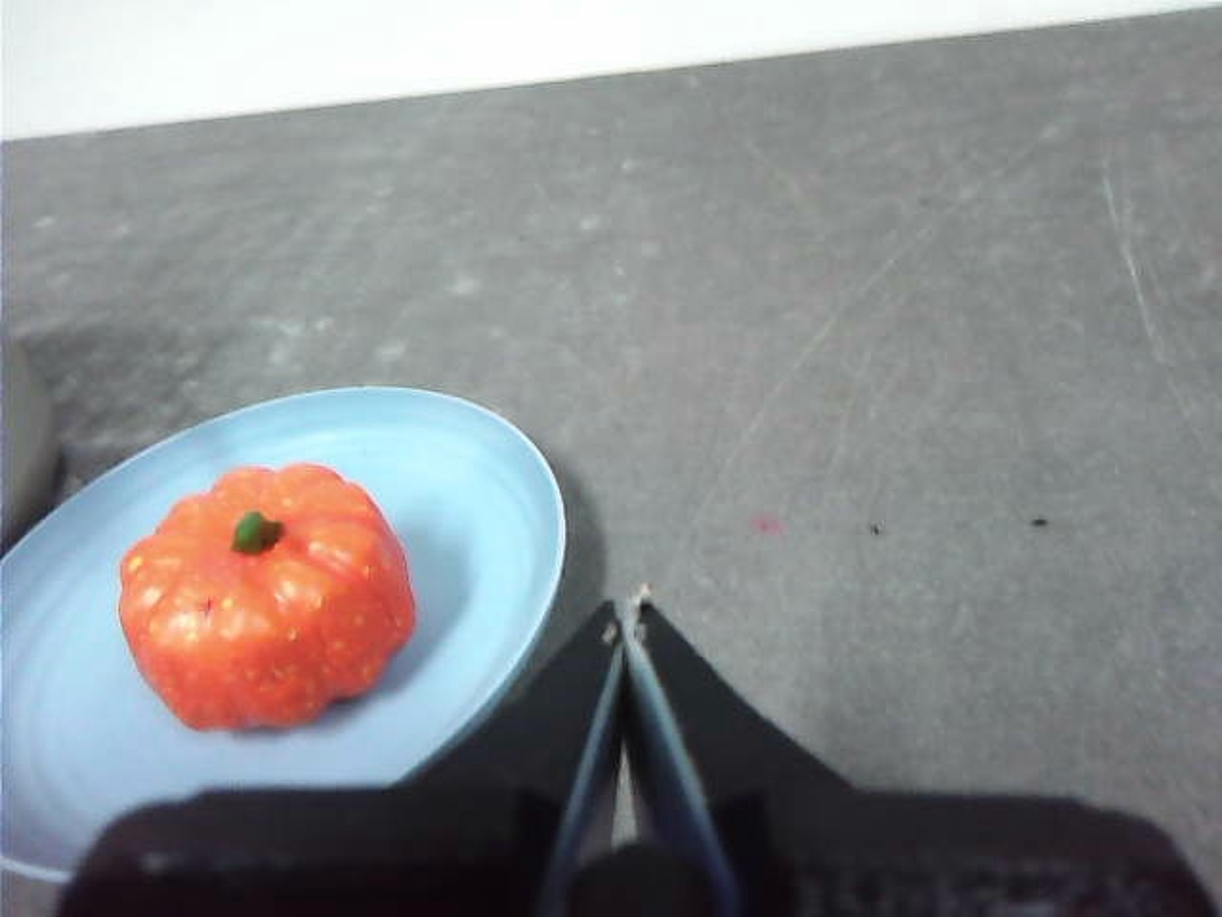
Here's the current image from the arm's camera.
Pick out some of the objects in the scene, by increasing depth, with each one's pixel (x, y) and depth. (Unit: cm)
- orange toy pumpkin: [266, 597], 22.9 cm
- light blue plate: [476, 507], 32.2 cm

